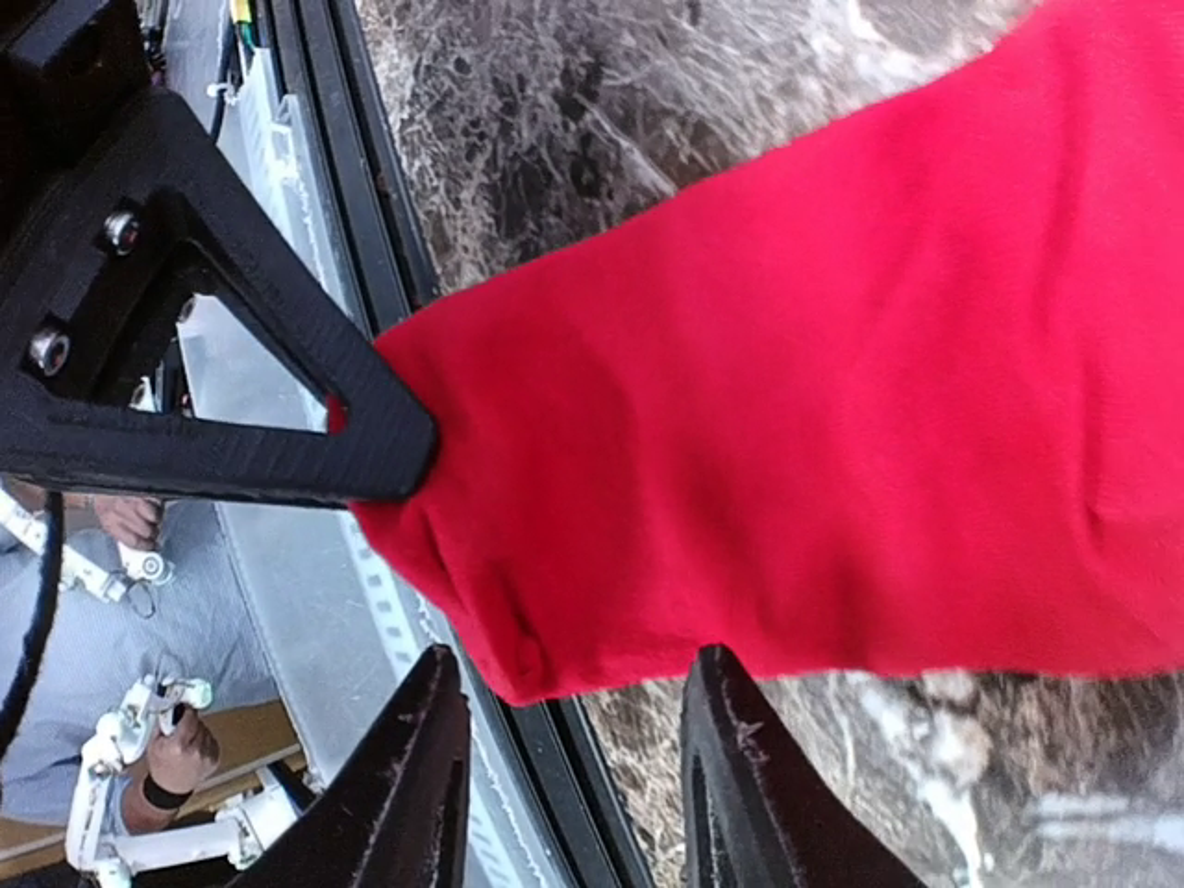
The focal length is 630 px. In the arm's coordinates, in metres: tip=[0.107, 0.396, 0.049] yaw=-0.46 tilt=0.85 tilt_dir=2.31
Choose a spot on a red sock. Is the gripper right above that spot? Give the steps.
Red sock: at (844, 411)
Spot straight below the gripper: (702, 597)
Gap right in the image ≈ 0.017 m
Gap up in the image ≈ 0.033 m
Image right, in the arm's axes = (cos(yaw), sin(yaw)) = (cos(-0.46), sin(-0.46)) = (0.896, -0.444)
Image up, in the arm's axes = (-sin(yaw), cos(yaw)) = (0.444, 0.896)
Move = gap right × image right + gap up × image up = 0.017 × (0.896, -0.444) + 0.033 × (0.444, 0.896) = (0.030, 0.022) m
Goal = tip + move = (0.107, 0.396) + (0.030, 0.022) = (0.137, 0.418) m
Length of the move = √(0.030² + 0.022²) = 0.037 m
Lined up (within 0.02 m)? 0.037 ≥ 0.02, so no
